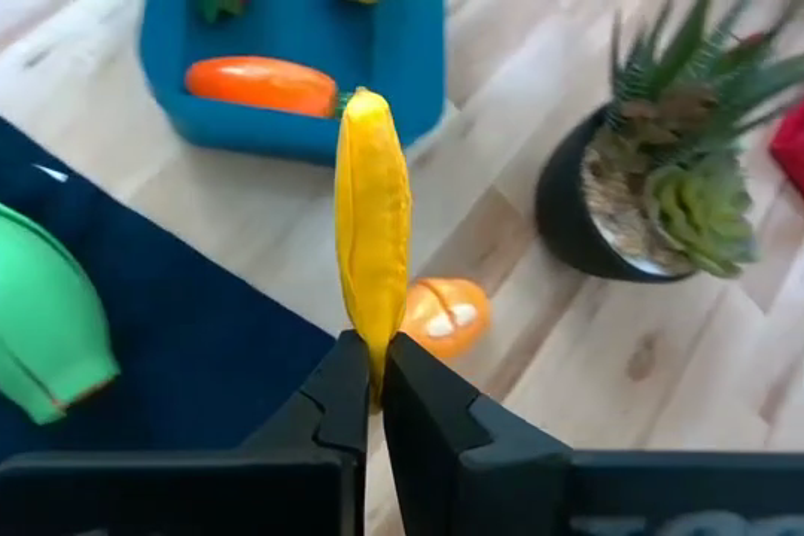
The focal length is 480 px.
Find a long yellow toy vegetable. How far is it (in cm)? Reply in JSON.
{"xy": [372, 192], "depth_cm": 9.5}
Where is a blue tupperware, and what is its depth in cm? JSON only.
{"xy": [372, 45], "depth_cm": 27.2}
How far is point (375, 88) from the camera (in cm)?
26.7
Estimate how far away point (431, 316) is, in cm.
23.7
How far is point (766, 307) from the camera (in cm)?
34.8
